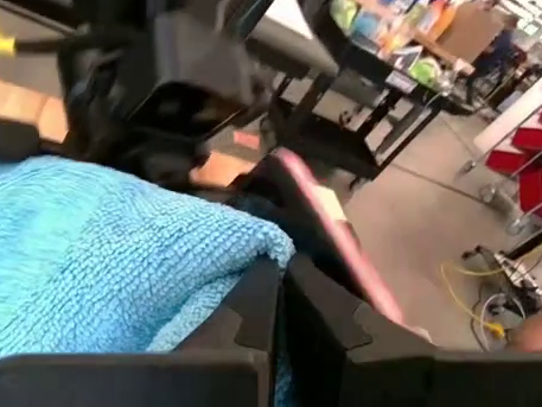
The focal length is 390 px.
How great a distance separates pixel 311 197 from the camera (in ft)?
0.420

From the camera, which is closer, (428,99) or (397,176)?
(428,99)

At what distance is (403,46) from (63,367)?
7.916 feet

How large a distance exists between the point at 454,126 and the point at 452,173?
1.410 meters

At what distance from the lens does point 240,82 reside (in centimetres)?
16.7

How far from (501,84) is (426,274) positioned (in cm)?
328.2

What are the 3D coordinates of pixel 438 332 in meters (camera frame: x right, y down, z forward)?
(0.898, 0.697, 2.127)

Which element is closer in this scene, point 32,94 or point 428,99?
point 32,94

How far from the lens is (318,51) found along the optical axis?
75.5 cm

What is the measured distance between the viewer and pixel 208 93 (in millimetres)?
158

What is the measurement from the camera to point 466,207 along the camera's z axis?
148.08 inches

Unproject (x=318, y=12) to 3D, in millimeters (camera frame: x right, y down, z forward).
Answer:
(260, -1061, 2161)

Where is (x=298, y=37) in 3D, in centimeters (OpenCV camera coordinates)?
(5.0, -31.4, 73.3)

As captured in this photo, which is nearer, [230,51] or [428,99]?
[230,51]

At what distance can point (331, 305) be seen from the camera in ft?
0.241

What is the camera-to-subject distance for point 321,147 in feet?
7.698

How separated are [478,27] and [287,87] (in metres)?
1.161

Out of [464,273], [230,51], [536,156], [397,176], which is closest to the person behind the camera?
[230,51]

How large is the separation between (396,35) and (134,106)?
2.316 m

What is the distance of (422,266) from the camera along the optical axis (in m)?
2.532

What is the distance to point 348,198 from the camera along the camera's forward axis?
2613mm

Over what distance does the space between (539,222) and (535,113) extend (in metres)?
1.189

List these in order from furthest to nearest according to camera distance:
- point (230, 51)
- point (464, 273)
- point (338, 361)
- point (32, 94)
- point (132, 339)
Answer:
point (464, 273)
point (32, 94)
point (230, 51)
point (132, 339)
point (338, 361)
